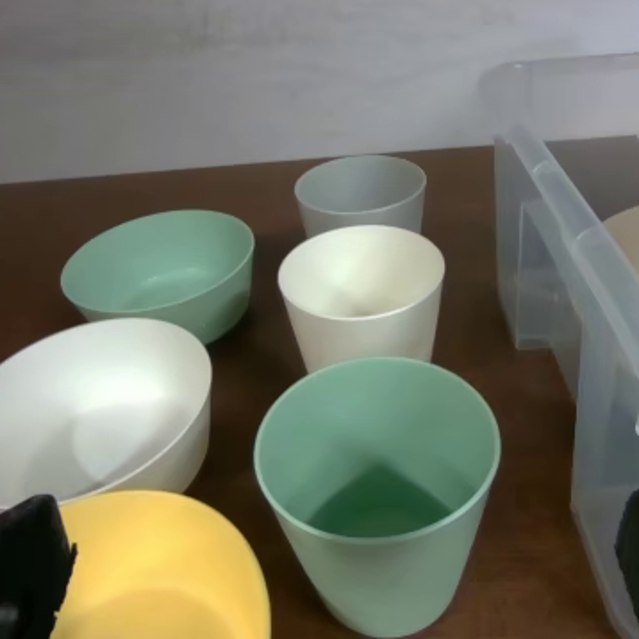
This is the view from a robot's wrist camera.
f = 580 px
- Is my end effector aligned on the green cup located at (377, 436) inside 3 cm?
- No.
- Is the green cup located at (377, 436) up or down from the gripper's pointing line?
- Down.
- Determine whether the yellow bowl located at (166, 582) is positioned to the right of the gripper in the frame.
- No.
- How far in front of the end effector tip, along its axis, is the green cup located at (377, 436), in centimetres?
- 11.7 cm.
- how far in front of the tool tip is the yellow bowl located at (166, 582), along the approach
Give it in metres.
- 0.091 m.
